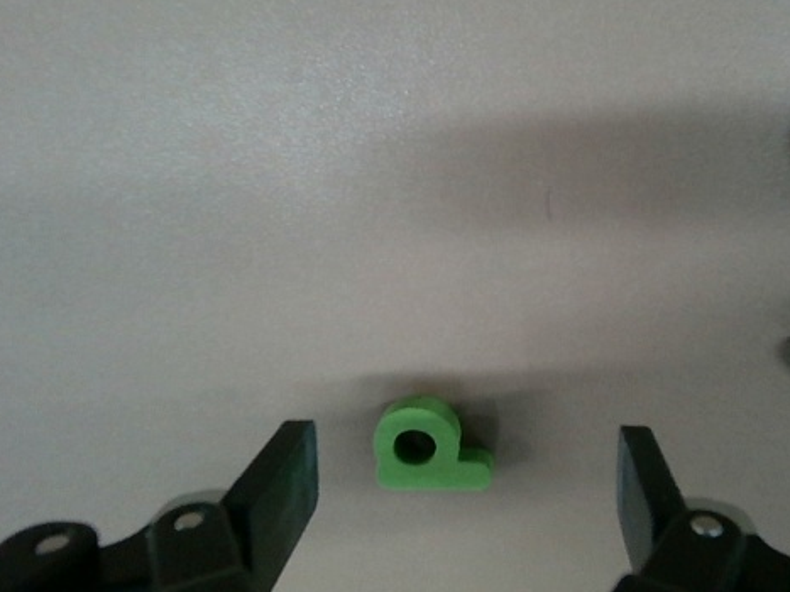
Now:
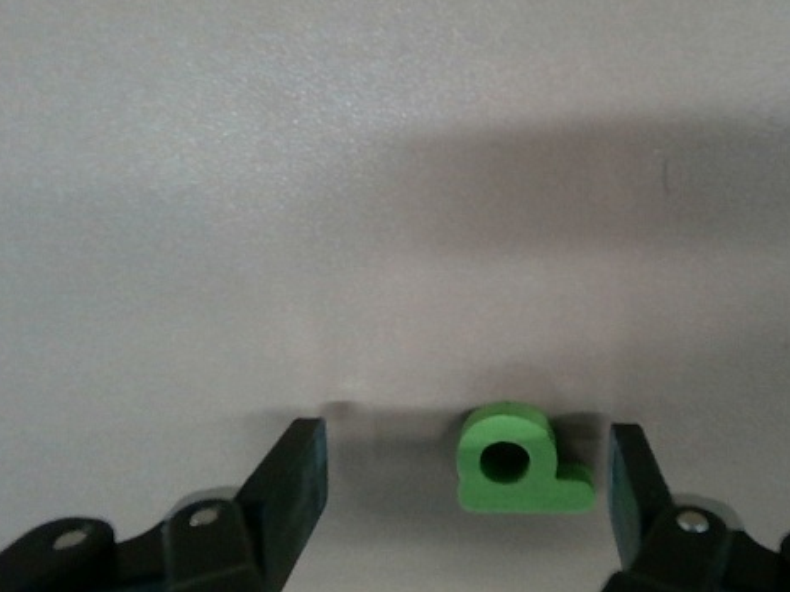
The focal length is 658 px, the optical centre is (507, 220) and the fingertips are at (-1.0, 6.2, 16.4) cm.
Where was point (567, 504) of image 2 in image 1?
[467, 483]
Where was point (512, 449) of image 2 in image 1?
[420, 436]
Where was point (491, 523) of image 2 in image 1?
[401, 498]
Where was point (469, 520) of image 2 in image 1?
[382, 495]
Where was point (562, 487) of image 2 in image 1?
[463, 468]
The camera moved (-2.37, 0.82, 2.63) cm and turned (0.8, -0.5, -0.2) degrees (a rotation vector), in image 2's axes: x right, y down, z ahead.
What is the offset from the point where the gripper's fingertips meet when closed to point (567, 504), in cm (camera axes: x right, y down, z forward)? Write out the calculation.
Same point in image 1: (467, 483)
Lens distortion: small
Without the rotation = (467, 483) rotated by (-0.8, 0.5, 0.2) degrees = (472, 493)
Shift in x = 472 - 567 = -95 px
Pixels from centre = 472 - 507 = -35 px
Depth = (focal length * move right - pixels from centre * move ahead) / shift = (658 * (-2.37) - (-35) * 2.63) / (-95) = (-1559.46 - (-92.05)) / (-95) = -1467.41 / (-95) = 15.4 cm
Right of the camera = (x - centre x) * depth / focal length = (567 - 507) * 15.4 / 658 = 1.4 cm
Down from the camera = (y - centre y) * depth / focal length = (504 - 220) * 15.4 / 658 = 6.6 cm
From the fingertips = (right, down, depth) - fingertips = (1.4, 6.6, 15.4) - (-1.0, 6.2, 16.4) = (2.4, 0.4, -1.0) cm
Is that point where the fingertips would close? maybe
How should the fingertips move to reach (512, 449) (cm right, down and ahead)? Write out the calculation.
Same point in image 1: (420, 436)
Lens distortion: small
Without the rotation = (420, 436) rotated by (-0.8, 0.5, 0.2) degrees = (425, 446)
Shift in x = 425 - 512 = -87 px
Pixels from centre = 425 - 507 = -82 px
Depth = (focal length * move right - pixels from centre * move ahead) / shift = (658 * (-2.37) - (-82) * 2.63) / (-87) = (-1559.46 - (-215.66)) / (-87) = -1343.8 / (-87) = 15.4 cm
Right of the camera = (x - centre x) * depth / focal length = (512 - 507) * 15.4 / 658 = 0.1 cm
Down from the camera = (y - centre y) * depth / focal length = (449 - 220) * 15.4 / 658 = 5.4 cm
From the fingertips = (right, down, depth) - fingertips = (0.1, 5.4, 15.4) - (-1.0, 6.2, 16.4) = (1.1, -0.8, -1.0) cm
Is that point where the fingertips would close? yes
